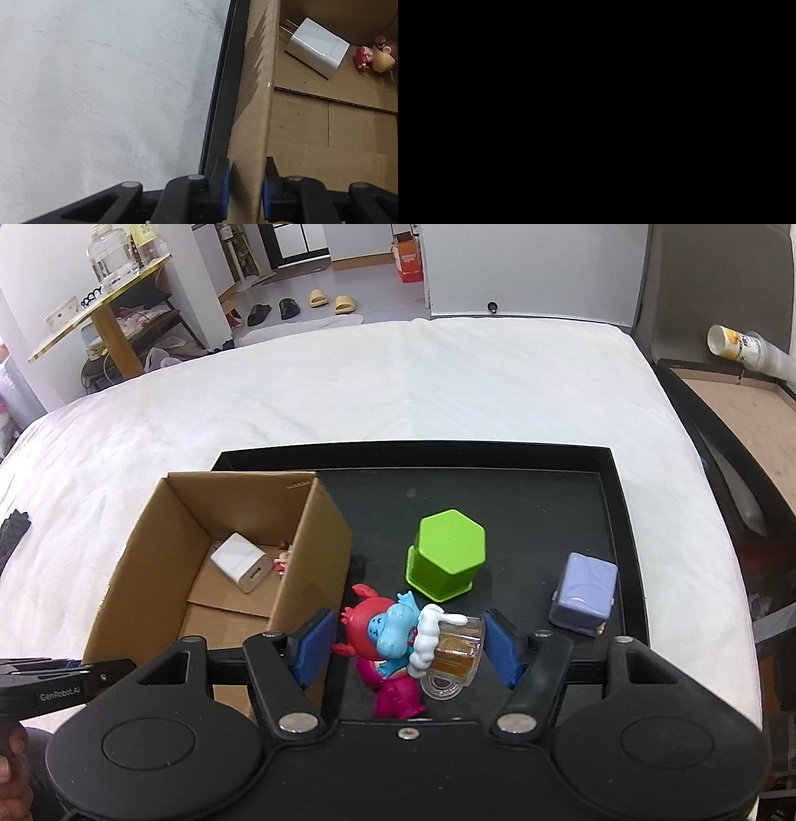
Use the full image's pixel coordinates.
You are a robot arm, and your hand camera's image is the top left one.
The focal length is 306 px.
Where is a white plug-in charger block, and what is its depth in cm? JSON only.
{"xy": [317, 52], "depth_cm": 24.5}
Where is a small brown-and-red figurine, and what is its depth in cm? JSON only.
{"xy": [382, 58], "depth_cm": 25.0}
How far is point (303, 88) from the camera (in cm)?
25.0
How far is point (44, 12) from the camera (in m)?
0.260
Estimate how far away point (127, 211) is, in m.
0.076
